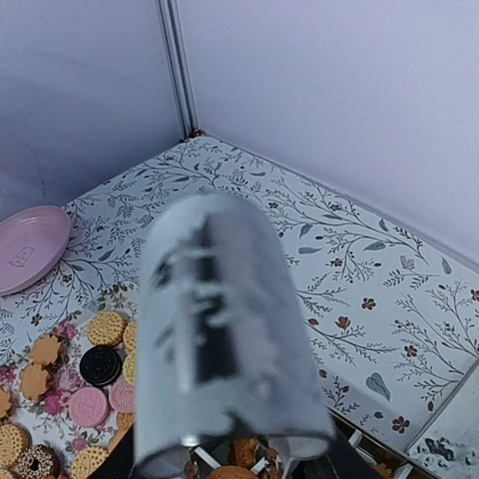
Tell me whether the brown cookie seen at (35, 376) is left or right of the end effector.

left

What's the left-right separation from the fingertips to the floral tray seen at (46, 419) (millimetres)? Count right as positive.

-188

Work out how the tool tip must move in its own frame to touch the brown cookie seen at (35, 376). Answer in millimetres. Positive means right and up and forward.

-206, -180, 154

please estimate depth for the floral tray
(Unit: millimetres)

287

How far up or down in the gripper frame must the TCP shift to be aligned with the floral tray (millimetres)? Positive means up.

-206

